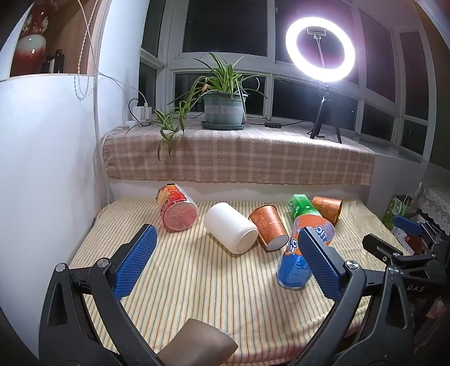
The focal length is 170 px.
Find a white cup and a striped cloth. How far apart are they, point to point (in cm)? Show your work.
White cup: pixel (227, 224), depth: about 31.8 cm
Striped cloth: pixel (191, 277), depth: about 26.9 cm
Gap in the image plane: about 11.1 cm
Depth gap = 31.8 - 26.9 = 4.9 cm
Distance = sqrt(gap in the image plane^2 + depth gap^2) = sqrt(11.1^2 + 4.9^2) = 12.1 cm
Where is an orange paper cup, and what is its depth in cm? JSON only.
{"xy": [272, 233], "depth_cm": 31.8}
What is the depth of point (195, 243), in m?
0.352
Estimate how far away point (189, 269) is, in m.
0.288
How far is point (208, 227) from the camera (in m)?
0.351
